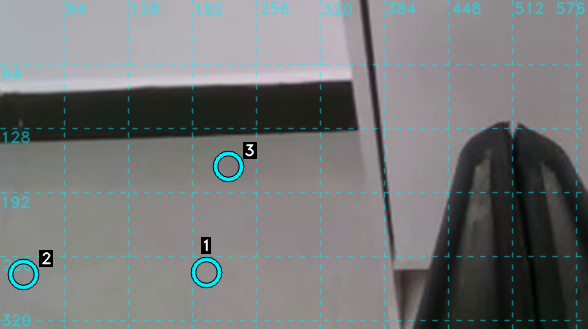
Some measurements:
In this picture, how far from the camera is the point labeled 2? Roughly 60.7 centimetres.
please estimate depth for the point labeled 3 Roughly 63.2 centimetres.
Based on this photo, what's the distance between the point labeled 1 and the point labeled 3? Roughly 9.8 centimetres.
